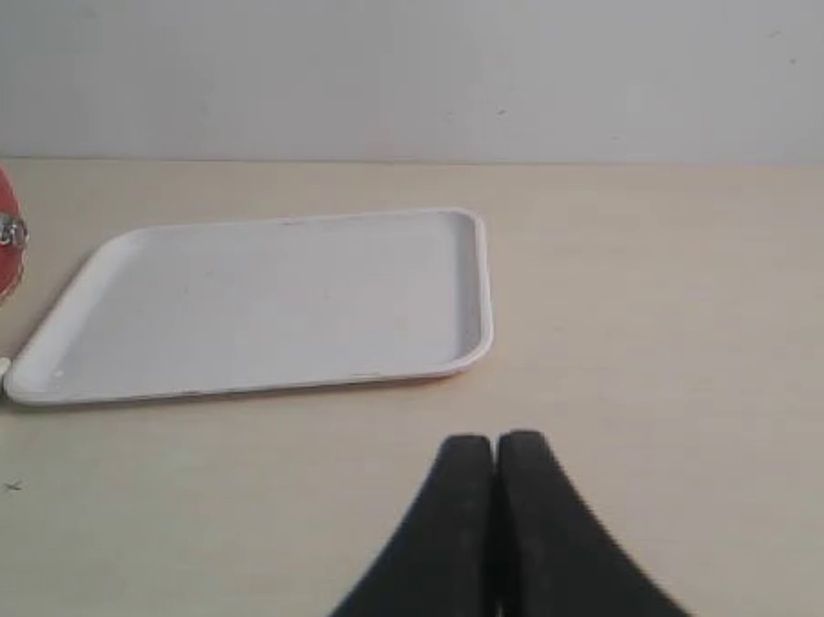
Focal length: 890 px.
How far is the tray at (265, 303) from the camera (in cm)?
53.1
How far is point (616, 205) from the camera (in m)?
0.648
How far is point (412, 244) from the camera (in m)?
0.607
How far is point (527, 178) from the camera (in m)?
0.698
